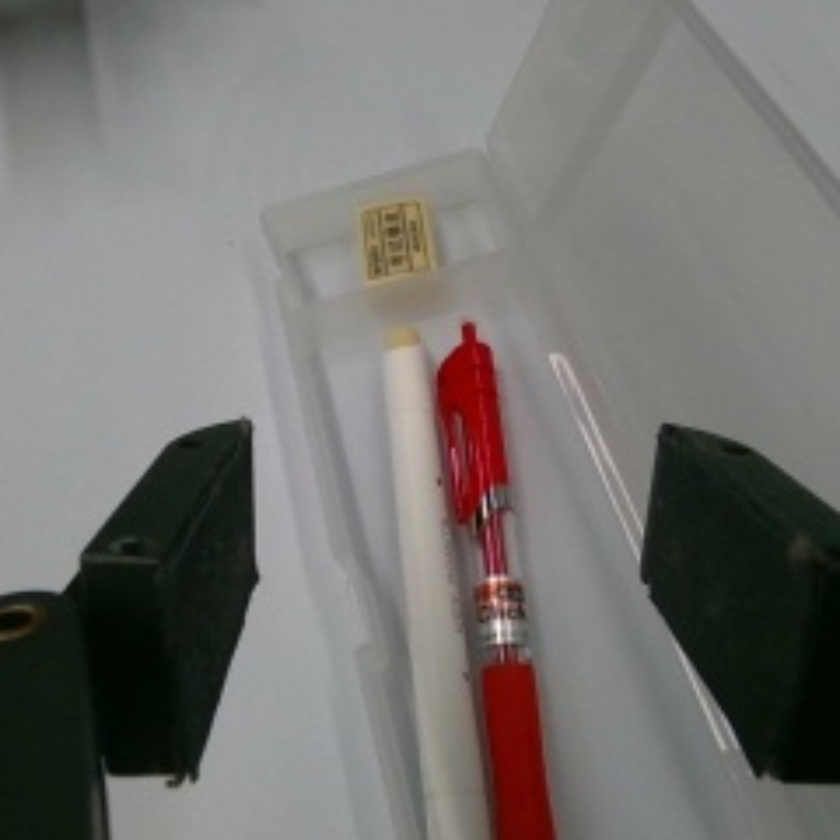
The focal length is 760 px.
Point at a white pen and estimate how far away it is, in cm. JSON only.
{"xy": [435, 579], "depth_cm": 17.7}
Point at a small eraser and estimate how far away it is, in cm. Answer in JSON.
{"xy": [397, 236], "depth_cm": 22.7}
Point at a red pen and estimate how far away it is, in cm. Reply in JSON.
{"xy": [467, 404], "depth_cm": 19.7}
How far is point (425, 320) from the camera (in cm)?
22.7
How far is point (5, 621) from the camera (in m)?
0.07
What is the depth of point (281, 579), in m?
0.20
